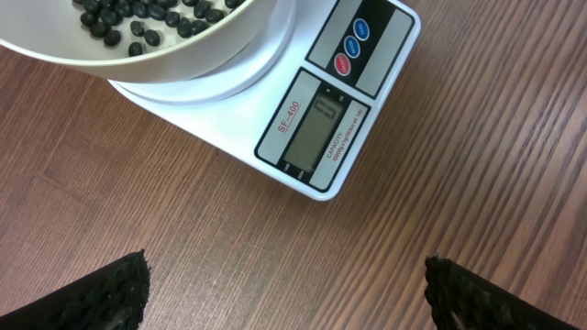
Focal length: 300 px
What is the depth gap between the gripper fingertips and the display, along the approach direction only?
111 mm
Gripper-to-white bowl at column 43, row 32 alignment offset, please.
left 126 mm / up 67 mm
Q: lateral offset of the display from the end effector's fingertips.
right 8 mm
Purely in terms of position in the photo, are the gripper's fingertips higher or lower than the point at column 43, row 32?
lower
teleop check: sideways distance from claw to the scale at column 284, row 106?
left 6 mm
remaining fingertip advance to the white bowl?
93 mm
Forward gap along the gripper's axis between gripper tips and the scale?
123 mm
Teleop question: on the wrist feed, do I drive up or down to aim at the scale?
up
